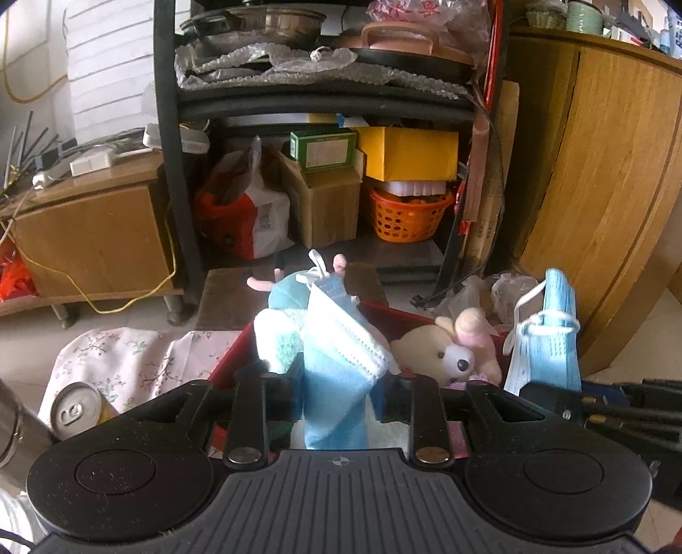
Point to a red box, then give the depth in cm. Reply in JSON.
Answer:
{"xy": [383, 310], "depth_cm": 31.5}

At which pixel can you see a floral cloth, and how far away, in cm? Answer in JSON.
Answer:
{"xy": [119, 353], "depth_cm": 31.6}

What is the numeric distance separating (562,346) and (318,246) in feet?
2.059

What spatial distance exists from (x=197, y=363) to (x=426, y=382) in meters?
0.311

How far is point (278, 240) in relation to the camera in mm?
690

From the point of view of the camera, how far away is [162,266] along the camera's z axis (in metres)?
0.563

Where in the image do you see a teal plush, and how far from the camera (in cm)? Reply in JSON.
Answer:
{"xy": [285, 293], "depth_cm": 27.3}

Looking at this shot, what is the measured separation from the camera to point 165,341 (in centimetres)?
34.6

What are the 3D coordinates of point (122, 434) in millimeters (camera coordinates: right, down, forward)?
(-52, 35, 57)

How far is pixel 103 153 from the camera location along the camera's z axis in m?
0.478

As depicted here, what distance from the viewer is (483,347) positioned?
265mm

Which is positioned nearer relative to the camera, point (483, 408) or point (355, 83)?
point (483, 408)

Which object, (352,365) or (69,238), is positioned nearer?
(352,365)

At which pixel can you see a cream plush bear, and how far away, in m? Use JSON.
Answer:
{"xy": [443, 353], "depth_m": 0.262}

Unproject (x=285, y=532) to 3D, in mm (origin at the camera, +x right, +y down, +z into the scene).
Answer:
(-9, 40, 41)

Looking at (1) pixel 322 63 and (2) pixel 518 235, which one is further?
(2) pixel 518 235

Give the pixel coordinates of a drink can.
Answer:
(76, 409)

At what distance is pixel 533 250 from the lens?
2.287 ft

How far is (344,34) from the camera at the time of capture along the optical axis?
1.467ft

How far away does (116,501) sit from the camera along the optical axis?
39mm

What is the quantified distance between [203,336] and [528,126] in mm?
841

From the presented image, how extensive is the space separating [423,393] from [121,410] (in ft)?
1.086

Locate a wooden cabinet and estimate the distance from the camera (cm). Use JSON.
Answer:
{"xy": [597, 191], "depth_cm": 46.9}
